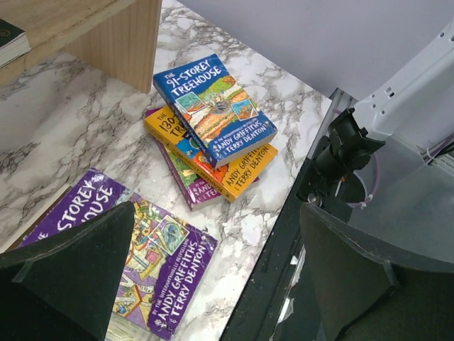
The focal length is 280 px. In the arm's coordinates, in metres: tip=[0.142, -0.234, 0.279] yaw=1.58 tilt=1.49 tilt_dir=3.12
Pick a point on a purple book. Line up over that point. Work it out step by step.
Purple book: pixel (171, 252)
Going straight down, the gripper lands at: (165, 295)
Error right in the picture ≈ 0.001 m
Error up in the picture ≈ 0.051 m
Picture right, in the arm's axes = (cos(yaw), sin(yaw)) = (cos(1.58), sin(1.58)) = (-0.009, 1.000)
Picture up, in the arm's axes = (-sin(yaw), cos(yaw)) = (-1.000, -0.009)
Move = error right · picture right + error up · picture up = 0.001 · (-0.009, 1.000) + 0.051 · (-1.000, -0.009) = (-0.051, 0.001) m
New position = tip + move = (0.142, -0.234) + (-0.051, 0.001) = (0.091, -0.233) m
Length of the move = √((-0.051)² + 0.001²) = 0.051 m
Lined up to begin with (within 0.02 m)? 0.051 ≥ 0.02, so no
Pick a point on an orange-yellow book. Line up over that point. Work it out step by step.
Orange-yellow book: pixel (232, 177)
Going straight down, the gripper lands at: (165, 295)
Error right in the picture ≈ 0.084 m
Error up in the picture ≈ 0.180 m
Picture right, in the arm's axes = (cos(yaw), sin(yaw)) = (cos(1.58), sin(1.58)) = (-0.009, 1.000)
Picture up, in the arm's axes = (-sin(yaw), cos(yaw)) = (-1.000, -0.009)
Move = error right · picture right + error up · picture up = 0.084 · (-0.009, 1.000) + 0.180 · (-1.000, -0.009) = (-0.181, 0.082) m
New position = tip + move = (0.142, -0.234) + (-0.181, 0.082) = (-0.039, -0.152) m
Length of the move = √((-0.181)² + 0.082²) = 0.199 m
Lined up to begin with (within 0.02 m)? 0.199 ≥ 0.02, so no
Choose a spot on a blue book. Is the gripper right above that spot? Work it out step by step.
Blue book: pixel (228, 124)
Going straight down, the gripper lands at: (165, 295)
Error right in the picture ≈ 0.066 m
Error up in the picture ≈ 0.264 m
Picture right, in the arm's axes = (cos(yaw), sin(yaw)) = (cos(1.58), sin(1.58)) = (-0.009, 1.000)
Picture up, in the arm's axes = (-sin(yaw), cos(yaw)) = (-1.000, -0.009)
Move = error right · picture right + error up · picture up = 0.066 · (-0.009, 1.000) + 0.264 · (-1.000, -0.009) = (-0.265, 0.064) m
New position = tip + move = (0.142, -0.234) + (-0.265, 0.064) = (-0.123, -0.170) m
Length of the move = √((-0.265)² + 0.064²) = 0.273 m
Lined up (within 0.02 m)? 0.273 ≥ 0.02, so no
